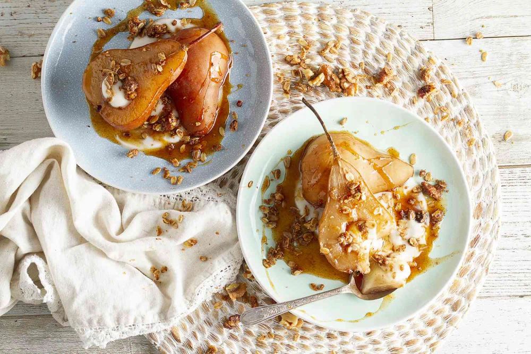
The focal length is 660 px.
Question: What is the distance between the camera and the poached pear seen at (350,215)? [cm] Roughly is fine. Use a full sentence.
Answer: The distance from the camera to the poached pear seen at (350,215) is 56 centimeters.

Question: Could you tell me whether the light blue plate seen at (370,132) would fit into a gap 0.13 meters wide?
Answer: no

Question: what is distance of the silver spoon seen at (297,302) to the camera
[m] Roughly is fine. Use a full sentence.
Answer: The camera sees the silver spoon seen at (297,302) at a depth of 0.59 meters.

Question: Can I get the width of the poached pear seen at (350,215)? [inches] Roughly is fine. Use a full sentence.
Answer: The real-world width of the poached pear seen at (350,215) is close to 2 inches.

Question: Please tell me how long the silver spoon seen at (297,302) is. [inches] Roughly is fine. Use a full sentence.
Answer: The real-world length of the silver spoon seen at (297,302) comes to approximately 6 inches.

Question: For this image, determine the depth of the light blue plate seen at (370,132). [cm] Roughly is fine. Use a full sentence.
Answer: The light blue plate seen at (370,132) has a depth from the camera of 61 centimeters.

